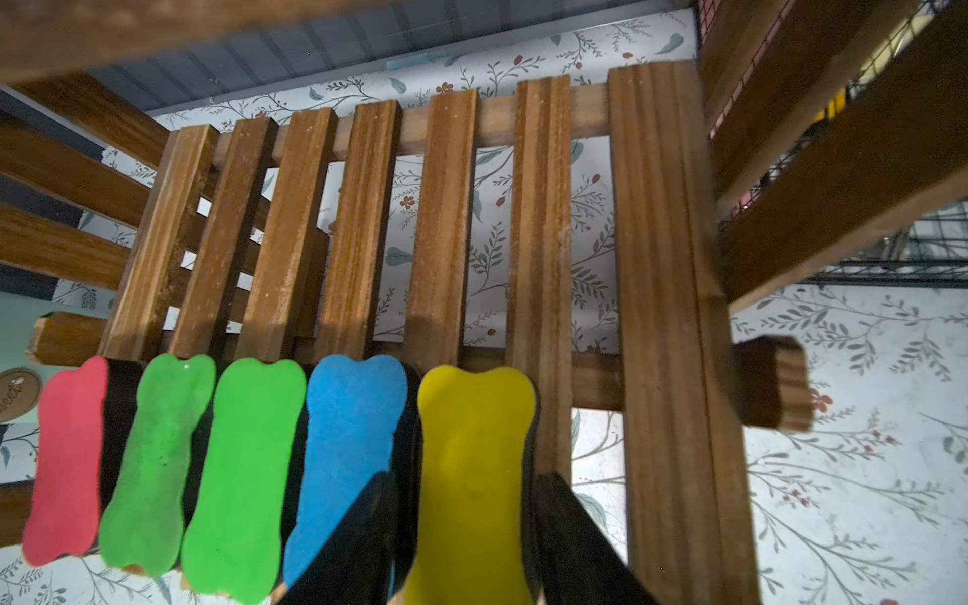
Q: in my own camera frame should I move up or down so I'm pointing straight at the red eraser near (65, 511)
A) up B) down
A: B
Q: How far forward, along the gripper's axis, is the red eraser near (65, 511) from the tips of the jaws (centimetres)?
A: 2cm
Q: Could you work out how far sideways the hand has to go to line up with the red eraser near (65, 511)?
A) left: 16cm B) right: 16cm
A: A
